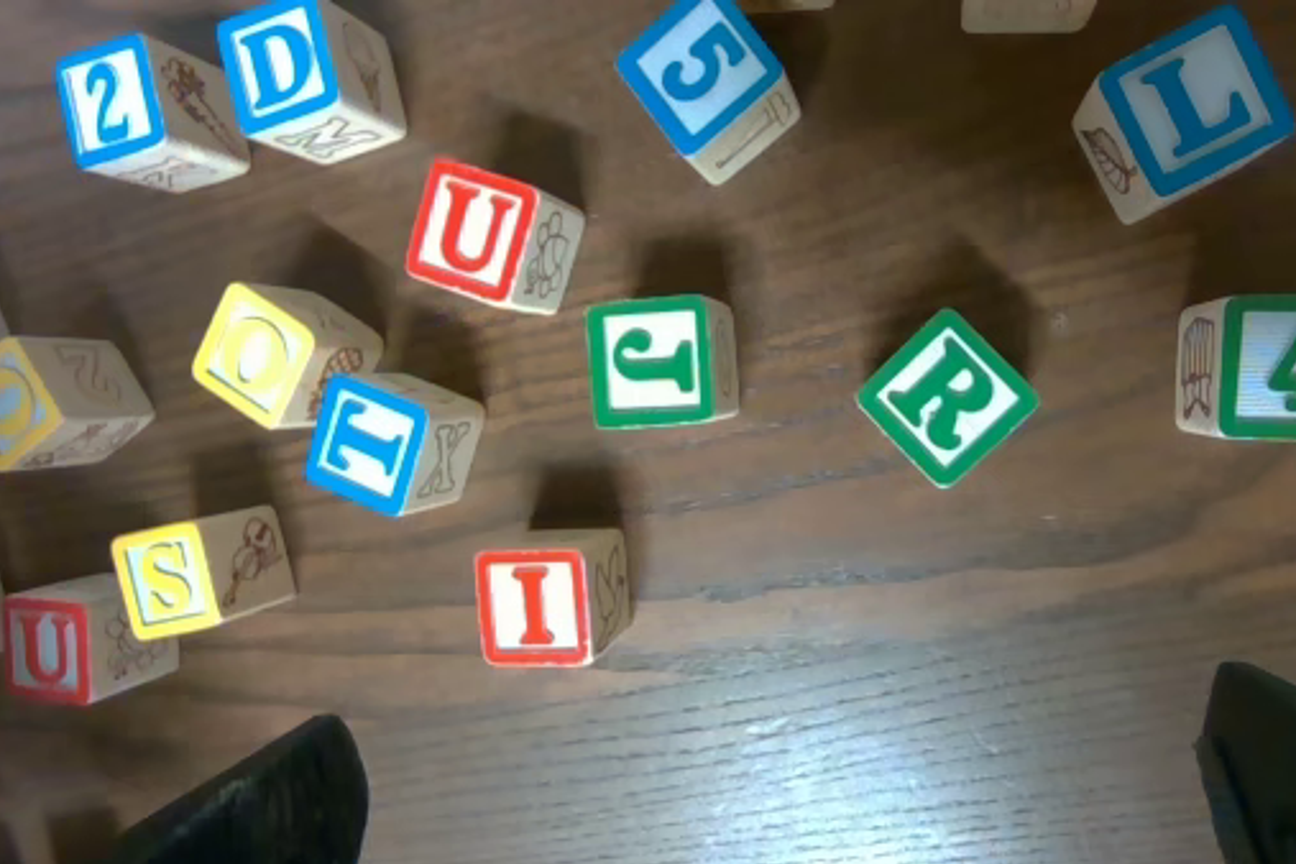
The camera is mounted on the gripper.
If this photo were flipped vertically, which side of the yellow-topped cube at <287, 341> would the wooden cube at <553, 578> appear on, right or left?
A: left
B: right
B
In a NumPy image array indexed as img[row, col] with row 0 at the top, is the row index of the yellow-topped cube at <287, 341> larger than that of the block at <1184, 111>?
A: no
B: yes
B
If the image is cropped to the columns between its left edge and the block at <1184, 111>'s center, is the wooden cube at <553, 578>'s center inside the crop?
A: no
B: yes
B
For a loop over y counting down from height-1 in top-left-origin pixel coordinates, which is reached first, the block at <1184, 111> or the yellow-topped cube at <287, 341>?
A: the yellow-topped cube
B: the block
A
